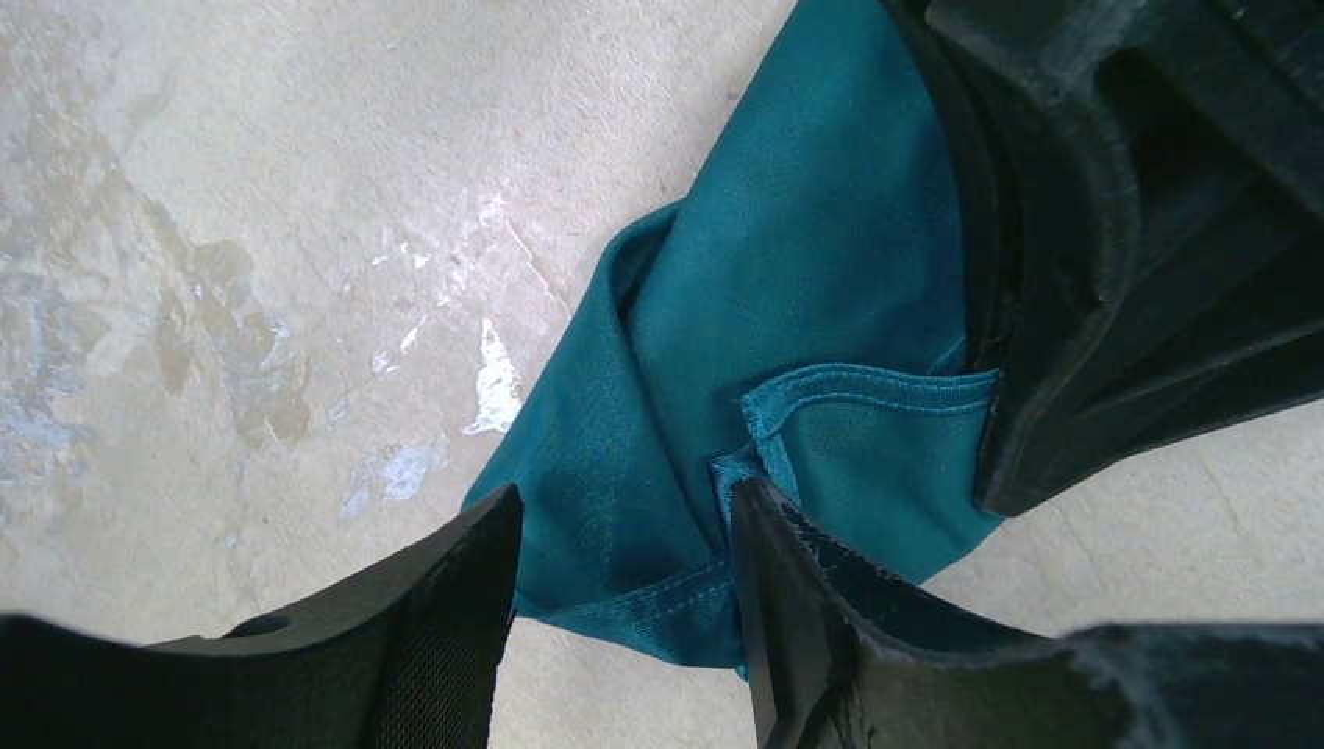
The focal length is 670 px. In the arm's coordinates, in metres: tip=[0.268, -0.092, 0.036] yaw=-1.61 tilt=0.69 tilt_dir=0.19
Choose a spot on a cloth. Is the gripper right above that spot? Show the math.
Cloth: pixel (756, 359)
Going straight down, the gripper lands at: (637, 493)
Offset right in the image ≈ 0.025 m
Offset up in the image ≈ 0.029 m
Image right, in the arm's axes = (cos(yaw), sin(yaw)) = (cos(-1.61), sin(-1.61)) = (-0.039, -0.999)
Image up, in the arm's axes = (-sin(yaw), cos(yaw)) = (0.999, -0.039)
Move = offset right × image right + offset up × image up = 0.025 × (-0.039, -0.999) + 0.029 × (0.999, -0.039) = (0.028, -0.026) m
New position = tip + move = (0.268, -0.092) + (0.028, -0.026) = (0.296, -0.118) m
Distance to move = √(0.028² + (-0.026)²) = 0.038 m
Lined up (within 0.02 m)? 0.038 ≥ 0.02, so no
